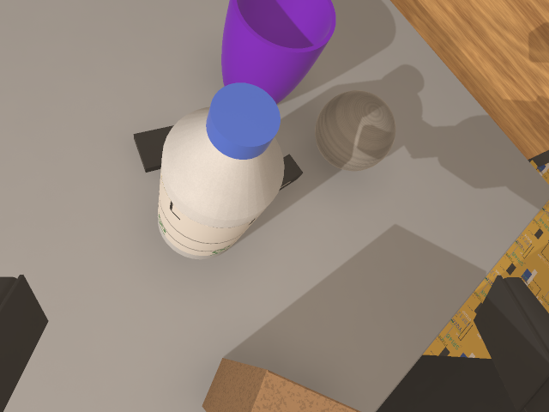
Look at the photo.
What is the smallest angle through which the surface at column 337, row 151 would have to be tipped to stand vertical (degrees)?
12
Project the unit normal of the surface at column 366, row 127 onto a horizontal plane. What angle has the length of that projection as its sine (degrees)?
25
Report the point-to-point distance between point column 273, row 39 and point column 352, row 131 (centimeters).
12
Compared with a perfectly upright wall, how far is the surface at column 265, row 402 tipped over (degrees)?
90
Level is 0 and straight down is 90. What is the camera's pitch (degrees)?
66
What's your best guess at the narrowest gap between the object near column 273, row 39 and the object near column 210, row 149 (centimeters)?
7
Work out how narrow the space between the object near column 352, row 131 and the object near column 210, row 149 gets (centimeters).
8
